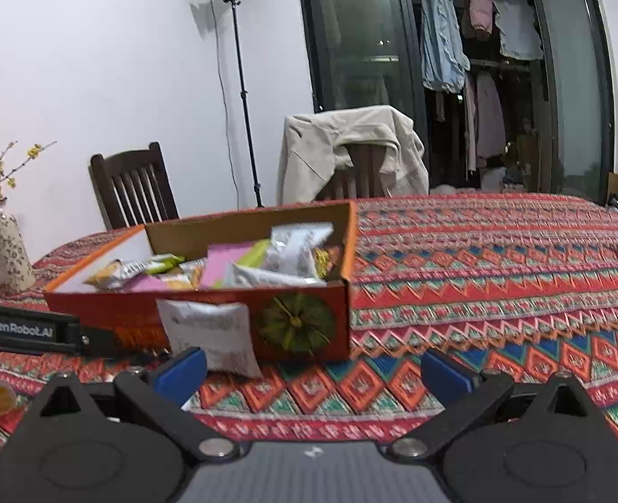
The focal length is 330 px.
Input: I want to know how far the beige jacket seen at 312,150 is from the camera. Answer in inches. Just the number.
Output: 46.8
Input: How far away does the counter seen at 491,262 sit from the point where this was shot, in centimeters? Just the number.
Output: 36.1
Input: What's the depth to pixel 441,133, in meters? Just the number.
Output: 2.886
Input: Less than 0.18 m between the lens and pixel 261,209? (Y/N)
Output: N
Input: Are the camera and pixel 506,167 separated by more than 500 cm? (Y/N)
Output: N
